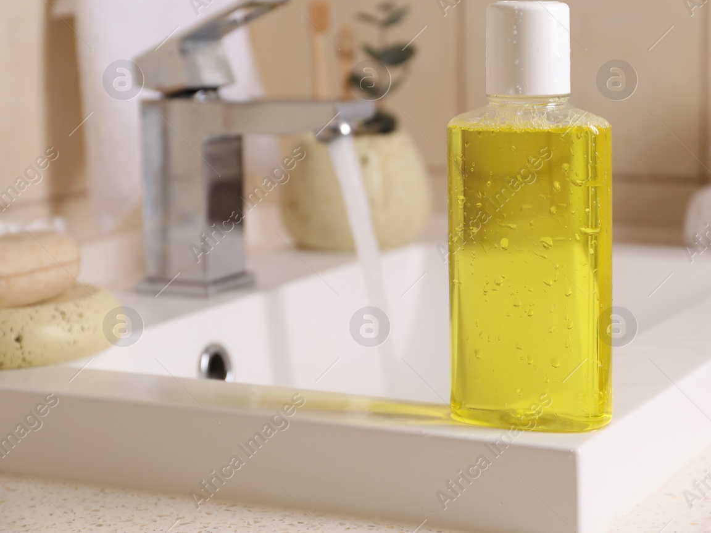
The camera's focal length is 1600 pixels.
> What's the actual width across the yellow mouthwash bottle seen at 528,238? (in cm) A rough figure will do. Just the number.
6
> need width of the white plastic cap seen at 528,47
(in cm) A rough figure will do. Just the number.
3
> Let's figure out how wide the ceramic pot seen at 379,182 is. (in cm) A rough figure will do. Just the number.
9
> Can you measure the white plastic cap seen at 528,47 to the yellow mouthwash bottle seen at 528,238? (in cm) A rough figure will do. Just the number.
7
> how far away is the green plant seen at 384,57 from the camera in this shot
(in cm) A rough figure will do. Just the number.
101
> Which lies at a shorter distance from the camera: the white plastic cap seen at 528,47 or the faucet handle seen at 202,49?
white plastic cap
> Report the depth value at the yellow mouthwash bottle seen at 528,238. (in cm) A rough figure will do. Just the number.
61
